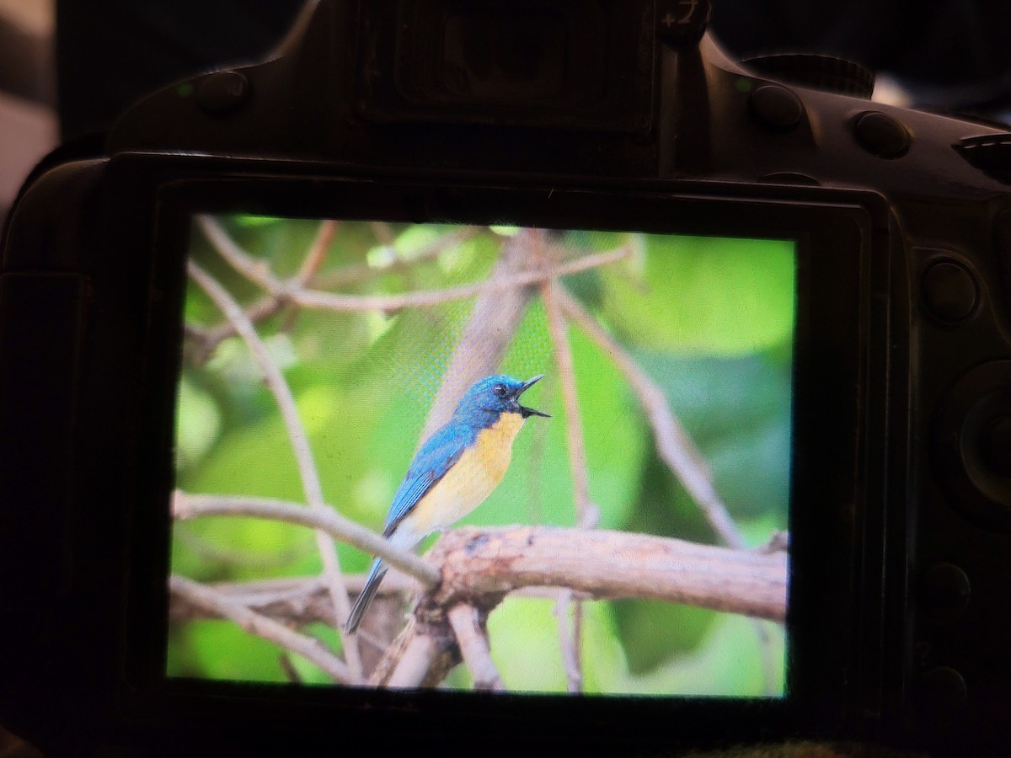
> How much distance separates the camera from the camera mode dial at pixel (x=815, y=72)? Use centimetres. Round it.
Looks like 15 cm.
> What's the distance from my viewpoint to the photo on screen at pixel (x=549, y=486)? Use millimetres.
Its depth is about 132 mm.
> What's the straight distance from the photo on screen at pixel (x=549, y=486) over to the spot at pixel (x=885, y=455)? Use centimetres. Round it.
roughly 3 cm
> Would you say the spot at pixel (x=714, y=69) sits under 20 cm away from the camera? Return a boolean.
True
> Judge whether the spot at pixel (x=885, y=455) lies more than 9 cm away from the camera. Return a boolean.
True
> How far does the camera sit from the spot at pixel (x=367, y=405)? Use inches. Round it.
5 in, roughly.
